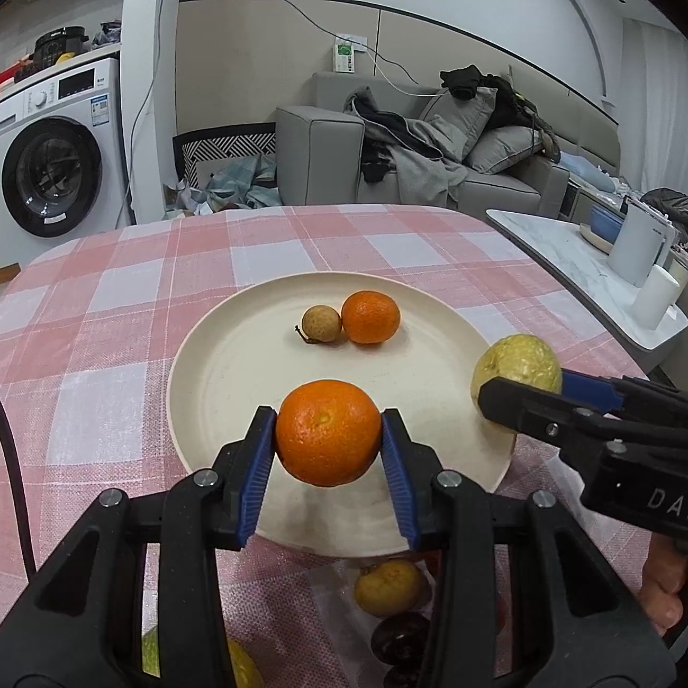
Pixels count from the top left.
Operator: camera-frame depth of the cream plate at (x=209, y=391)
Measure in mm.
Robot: 179 millimetres
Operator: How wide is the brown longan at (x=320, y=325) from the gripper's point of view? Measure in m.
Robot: 0.026 metres
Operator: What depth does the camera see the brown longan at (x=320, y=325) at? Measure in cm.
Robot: 20.9 centimetres
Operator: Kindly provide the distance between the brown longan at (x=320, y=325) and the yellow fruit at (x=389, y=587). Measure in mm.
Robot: 156 millimetres
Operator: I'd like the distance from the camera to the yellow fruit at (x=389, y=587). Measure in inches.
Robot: 3.7 inches
